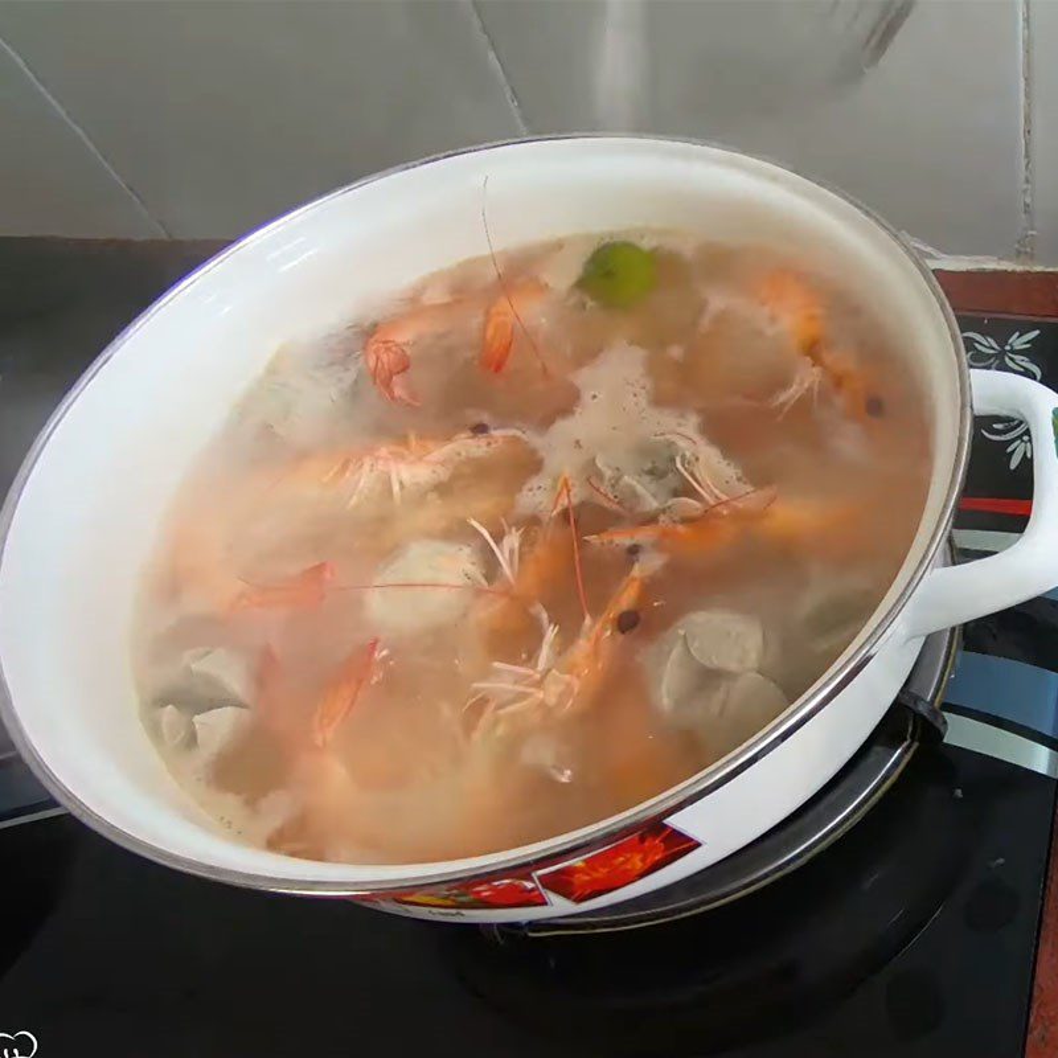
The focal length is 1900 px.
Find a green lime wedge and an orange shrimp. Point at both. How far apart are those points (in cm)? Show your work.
Green lime wedge: pixel (618, 274), depth ≈ 66.6 cm
Orange shrimp: pixel (745, 519), depth ≈ 60.0 cm
Gap in the image plane ≈ 9.4 cm
Depth gap = 66.6 - 60.0 = 6.6 cm
Straight-line distance = √(gap in the image plane² + depth gap²) = √(9.4² + 6.6²) = 11.5 cm
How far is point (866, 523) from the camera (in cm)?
58.3
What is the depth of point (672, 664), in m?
0.579
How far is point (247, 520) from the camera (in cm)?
66.5
